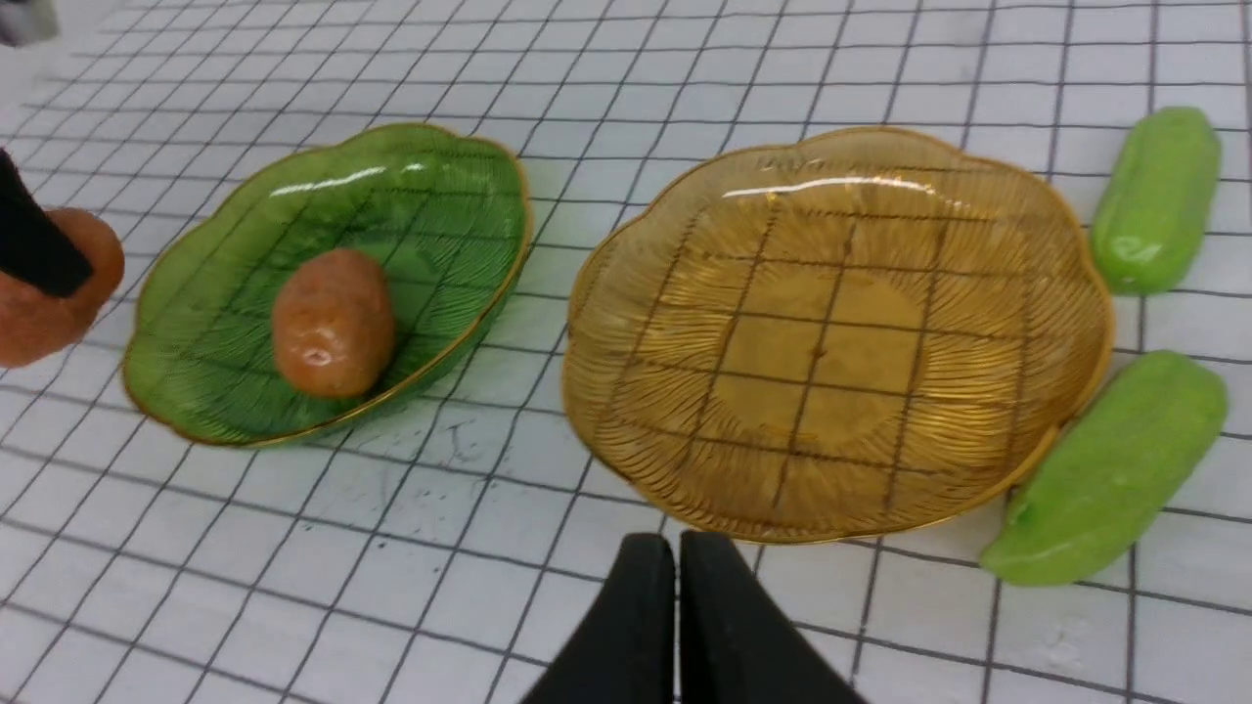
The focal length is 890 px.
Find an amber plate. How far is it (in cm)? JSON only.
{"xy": [841, 314], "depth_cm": 45.4}
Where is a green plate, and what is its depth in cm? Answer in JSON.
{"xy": [406, 194], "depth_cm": 59.0}
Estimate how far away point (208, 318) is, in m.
0.568
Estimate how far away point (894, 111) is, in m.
0.546
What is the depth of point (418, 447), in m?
0.471
